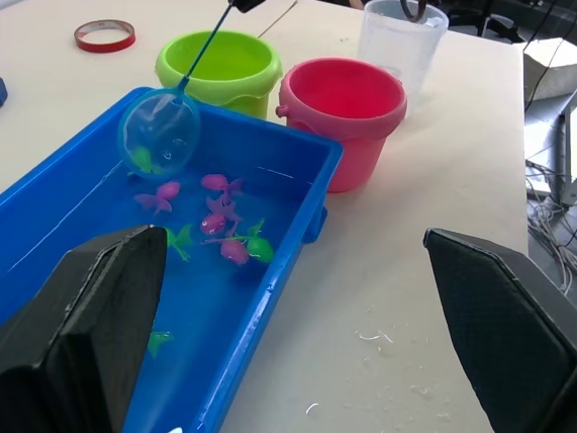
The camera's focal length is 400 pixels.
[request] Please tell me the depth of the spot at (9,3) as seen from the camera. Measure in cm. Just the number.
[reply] 68.1
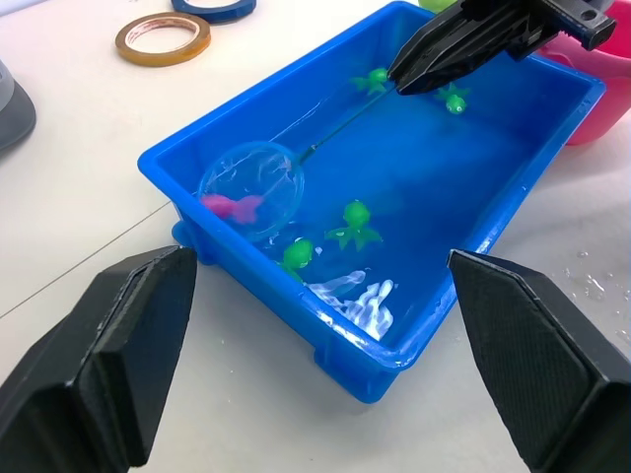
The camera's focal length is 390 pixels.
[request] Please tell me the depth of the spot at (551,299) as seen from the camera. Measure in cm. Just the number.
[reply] 6.7
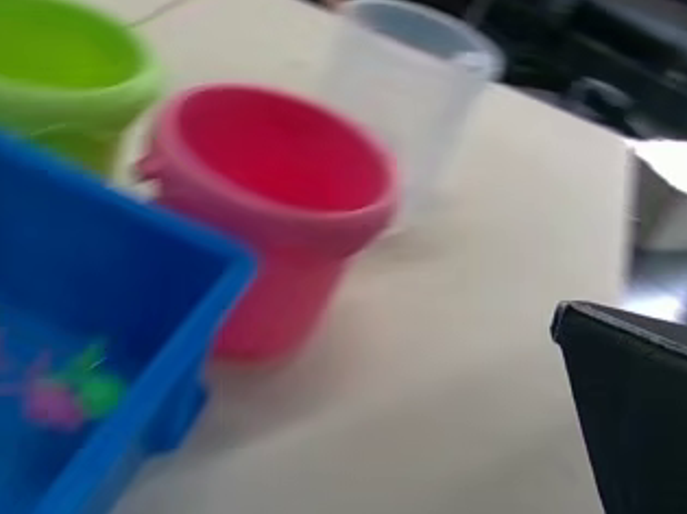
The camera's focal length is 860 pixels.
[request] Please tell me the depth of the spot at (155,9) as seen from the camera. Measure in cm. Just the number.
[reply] 70.8
